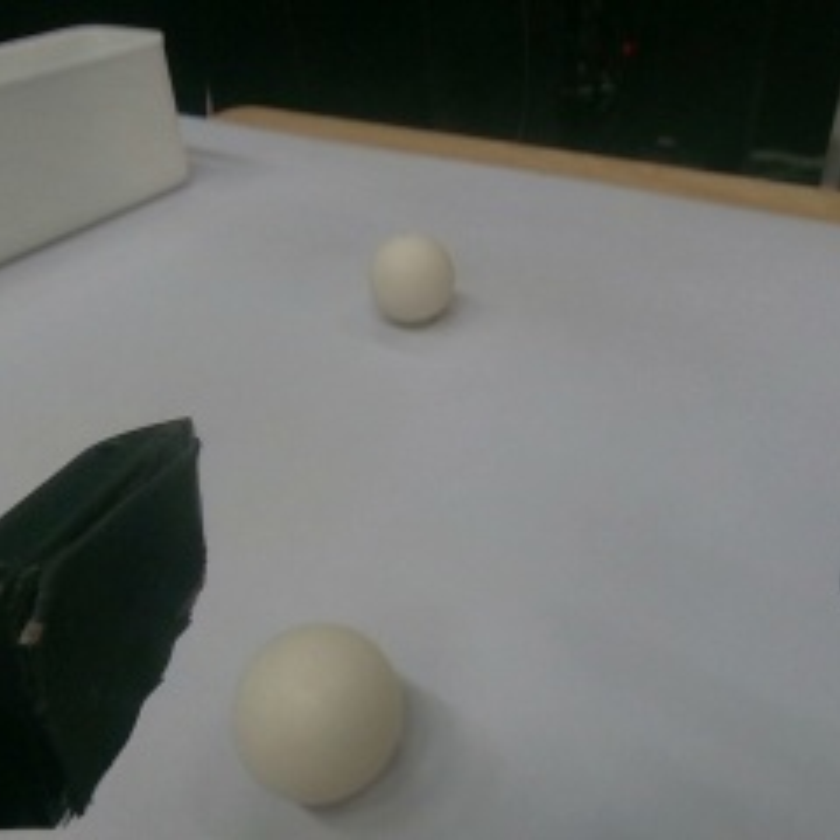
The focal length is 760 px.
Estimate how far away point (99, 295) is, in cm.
41.3
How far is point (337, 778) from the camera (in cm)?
16.7
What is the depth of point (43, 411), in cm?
33.0
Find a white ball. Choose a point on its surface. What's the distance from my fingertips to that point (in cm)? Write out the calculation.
Where the fingertips would meet: at (507, 463), depth ≈ 11.2 cm
White ball: at (320, 698), depth ≈ 17.0 cm
Ahead = object depth - fingertip depth = 17.0 - 11.2 = 5.8 cm
Right of the fingertips ≈ -3.7 cm
Down from the fingertips ≈ 5.6 cm
Straight-line distance = √(ahead² + right² + down²) = √(5.8² + (-3.7)² + 5.6²) = 8.9 cm
